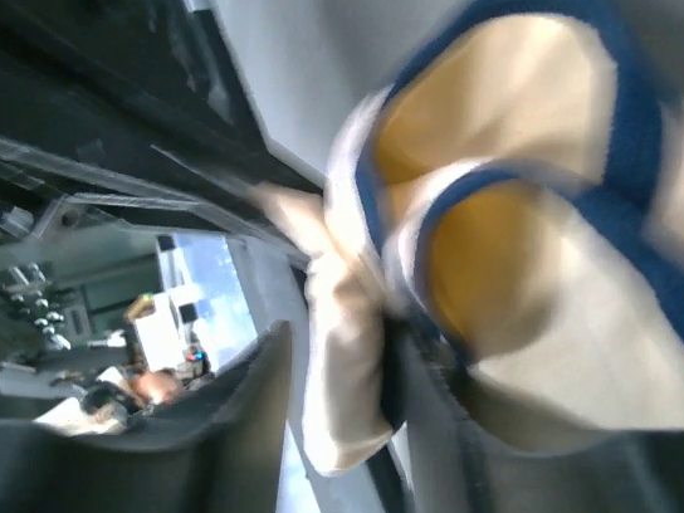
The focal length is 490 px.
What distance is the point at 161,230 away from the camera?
0.168 meters

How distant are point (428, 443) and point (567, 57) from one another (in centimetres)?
7.2

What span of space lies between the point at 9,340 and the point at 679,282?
4112 millimetres

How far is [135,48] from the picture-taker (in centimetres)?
11.6

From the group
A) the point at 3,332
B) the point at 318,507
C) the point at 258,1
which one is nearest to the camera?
the point at 258,1

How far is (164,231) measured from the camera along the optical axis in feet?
0.552

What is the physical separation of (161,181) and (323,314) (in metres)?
0.051

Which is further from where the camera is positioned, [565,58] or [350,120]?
[350,120]

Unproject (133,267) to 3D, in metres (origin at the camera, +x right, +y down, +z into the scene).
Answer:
(-1.501, 0.078, 3.600)

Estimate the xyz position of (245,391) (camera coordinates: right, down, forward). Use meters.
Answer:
(-0.017, 0.025, 0.090)

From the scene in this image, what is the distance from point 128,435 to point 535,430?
5.6cm

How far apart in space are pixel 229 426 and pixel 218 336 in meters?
0.517

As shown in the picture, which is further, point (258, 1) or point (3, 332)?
point (3, 332)

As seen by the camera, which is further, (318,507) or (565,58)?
(318,507)

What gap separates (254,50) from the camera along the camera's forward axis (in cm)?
21.9

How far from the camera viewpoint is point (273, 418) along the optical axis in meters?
0.105

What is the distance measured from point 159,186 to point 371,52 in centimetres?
6.6

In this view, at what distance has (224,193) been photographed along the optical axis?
12.8cm

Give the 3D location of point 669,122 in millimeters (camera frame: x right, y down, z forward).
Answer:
(46, -19, 66)

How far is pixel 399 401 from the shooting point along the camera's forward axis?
12.5 cm

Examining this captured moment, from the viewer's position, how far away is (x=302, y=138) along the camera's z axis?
0.195 metres

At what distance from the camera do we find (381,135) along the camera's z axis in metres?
0.106

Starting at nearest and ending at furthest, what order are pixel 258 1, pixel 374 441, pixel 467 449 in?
pixel 467 449, pixel 374 441, pixel 258 1
